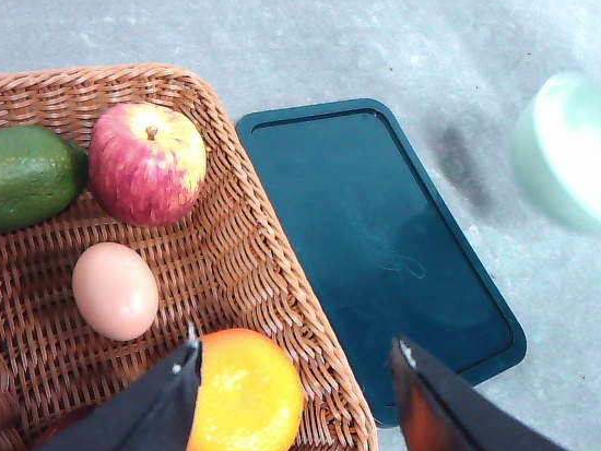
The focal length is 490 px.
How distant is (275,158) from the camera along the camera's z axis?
0.419 metres

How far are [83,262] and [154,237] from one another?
65mm

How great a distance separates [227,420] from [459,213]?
304mm

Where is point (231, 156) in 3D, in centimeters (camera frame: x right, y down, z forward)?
(-4.6, -4.6, 33.3)

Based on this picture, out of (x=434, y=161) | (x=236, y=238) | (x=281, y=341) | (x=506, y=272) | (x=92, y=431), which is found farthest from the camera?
(x=434, y=161)

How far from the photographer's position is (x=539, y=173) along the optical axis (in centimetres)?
36.6

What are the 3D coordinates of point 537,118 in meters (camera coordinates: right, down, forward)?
(0.176, -0.080, 0.373)

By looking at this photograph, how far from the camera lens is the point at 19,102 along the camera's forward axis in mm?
314

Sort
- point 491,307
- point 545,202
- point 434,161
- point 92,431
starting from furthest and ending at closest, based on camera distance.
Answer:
point 434,161 → point 491,307 → point 545,202 → point 92,431

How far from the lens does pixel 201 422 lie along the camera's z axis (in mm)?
242

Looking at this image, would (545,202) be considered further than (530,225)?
No

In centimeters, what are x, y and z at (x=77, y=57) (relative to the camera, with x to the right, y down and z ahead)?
(-18.0, -13.6, 40.6)

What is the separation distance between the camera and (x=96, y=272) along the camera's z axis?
0.912 feet

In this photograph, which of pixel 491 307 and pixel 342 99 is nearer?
pixel 491 307

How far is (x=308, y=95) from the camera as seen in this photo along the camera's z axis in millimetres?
473

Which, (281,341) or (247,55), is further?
(247,55)

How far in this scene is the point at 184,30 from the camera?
1.518 feet

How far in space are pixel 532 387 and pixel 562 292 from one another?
107mm

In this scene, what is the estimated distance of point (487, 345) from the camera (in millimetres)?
394

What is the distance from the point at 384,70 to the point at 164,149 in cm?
31.2

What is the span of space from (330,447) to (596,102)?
1.129 feet

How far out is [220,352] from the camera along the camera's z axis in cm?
26.0

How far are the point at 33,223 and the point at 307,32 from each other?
0.340m
